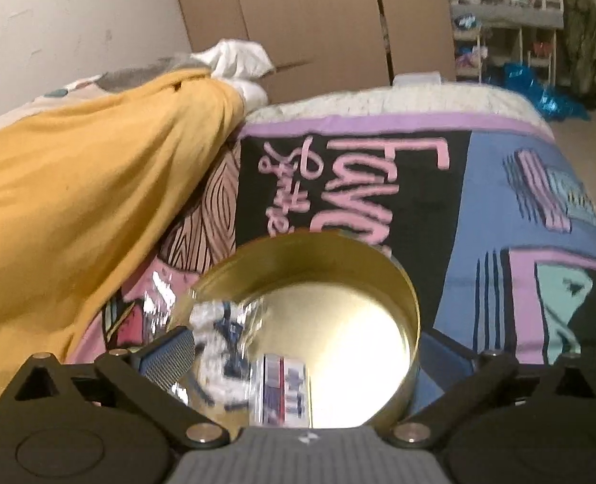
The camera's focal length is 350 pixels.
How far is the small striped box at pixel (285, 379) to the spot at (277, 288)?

16.2 centimeters

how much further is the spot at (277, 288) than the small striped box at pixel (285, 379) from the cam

14.2 centimeters

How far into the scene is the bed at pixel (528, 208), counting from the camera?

45.4 centimeters

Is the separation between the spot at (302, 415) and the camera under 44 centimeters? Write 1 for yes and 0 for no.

1

